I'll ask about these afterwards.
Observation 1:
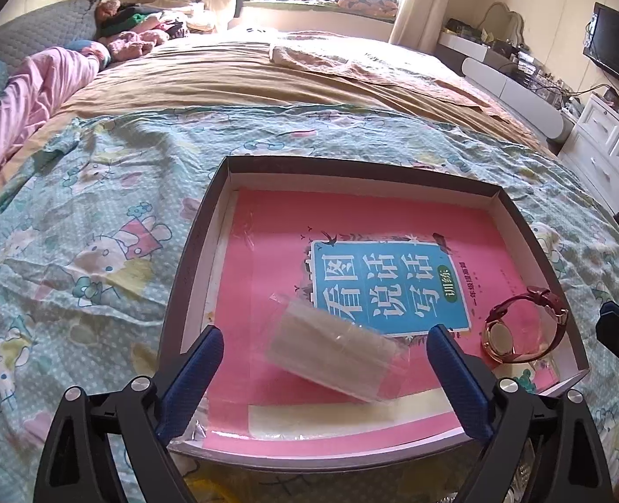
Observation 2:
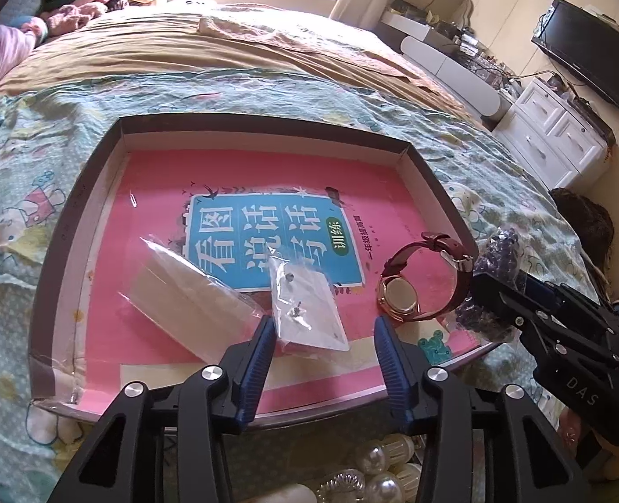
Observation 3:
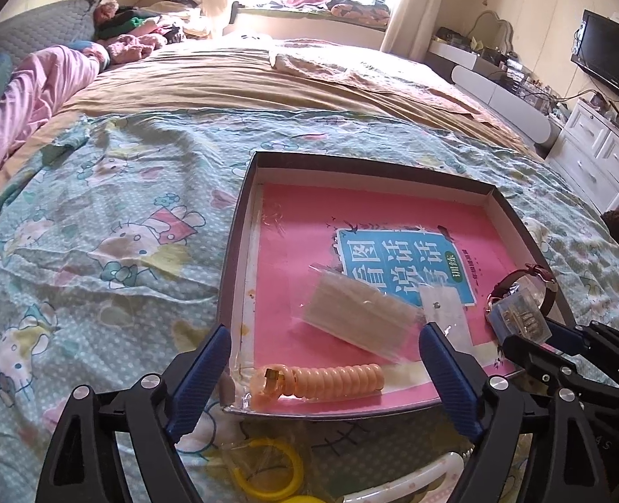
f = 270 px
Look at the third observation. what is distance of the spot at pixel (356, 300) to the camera 0.174 m.
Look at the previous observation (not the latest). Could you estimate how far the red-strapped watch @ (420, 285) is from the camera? 0.203 m.
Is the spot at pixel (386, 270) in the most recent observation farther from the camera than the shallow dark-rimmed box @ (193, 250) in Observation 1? Yes.
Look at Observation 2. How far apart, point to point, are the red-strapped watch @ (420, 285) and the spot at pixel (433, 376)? 0.142 m.
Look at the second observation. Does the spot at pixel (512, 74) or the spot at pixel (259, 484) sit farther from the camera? The spot at pixel (512, 74).
